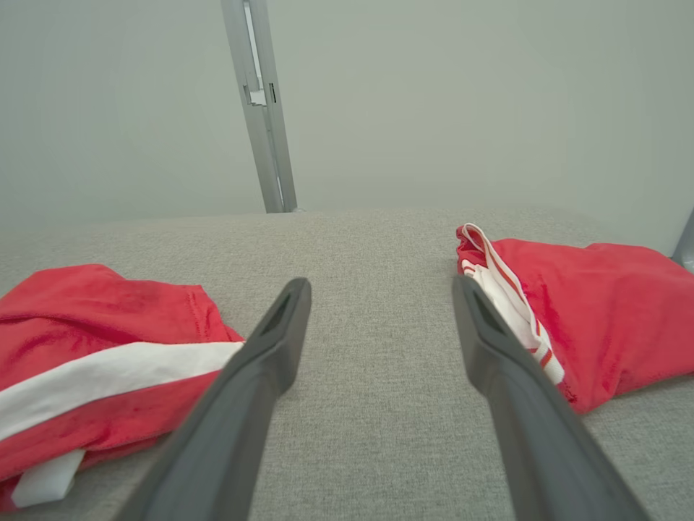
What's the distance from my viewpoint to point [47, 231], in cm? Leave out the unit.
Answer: 50.3
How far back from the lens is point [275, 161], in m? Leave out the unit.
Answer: 0.778
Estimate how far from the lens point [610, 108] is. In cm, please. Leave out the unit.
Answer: 66.9
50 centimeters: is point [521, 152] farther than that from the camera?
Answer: yes
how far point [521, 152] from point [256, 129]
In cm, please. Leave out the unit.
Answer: 55.3
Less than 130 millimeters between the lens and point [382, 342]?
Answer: no
